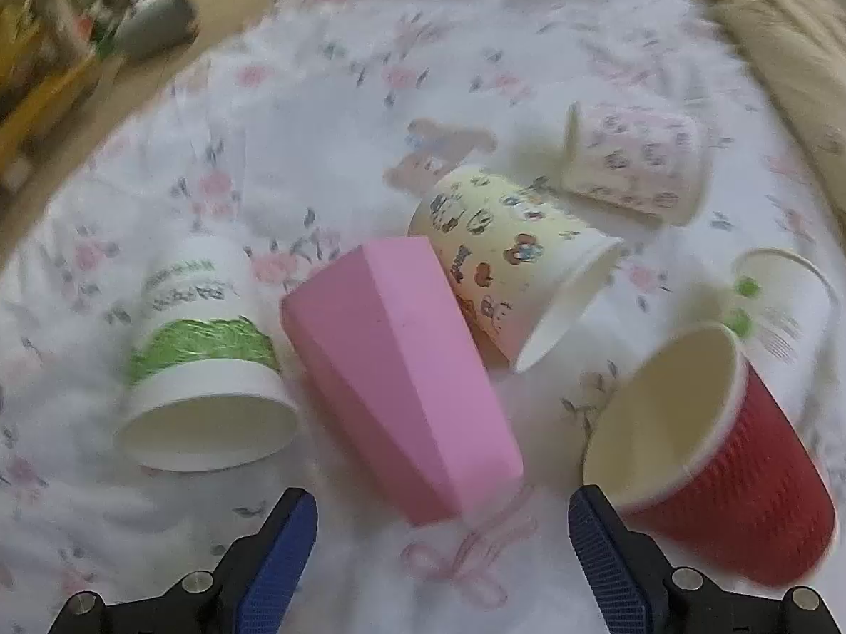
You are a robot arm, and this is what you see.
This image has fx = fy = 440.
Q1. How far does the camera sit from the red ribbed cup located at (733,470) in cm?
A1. 11.9cm

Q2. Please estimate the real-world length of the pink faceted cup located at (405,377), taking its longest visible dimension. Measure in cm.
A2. 9.4cm

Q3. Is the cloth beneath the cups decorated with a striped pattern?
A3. No, it has a floral pattern.

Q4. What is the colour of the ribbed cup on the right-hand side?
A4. Red

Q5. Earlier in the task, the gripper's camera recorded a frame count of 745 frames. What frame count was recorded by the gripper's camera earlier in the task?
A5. 745 frames

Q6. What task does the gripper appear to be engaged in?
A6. It appears to be approaching scattered cups on a floral cloth, probably to pick one up.

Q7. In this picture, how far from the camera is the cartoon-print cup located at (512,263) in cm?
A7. 14.8cm

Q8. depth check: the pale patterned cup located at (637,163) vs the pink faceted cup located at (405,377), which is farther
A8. The pale patterned cup

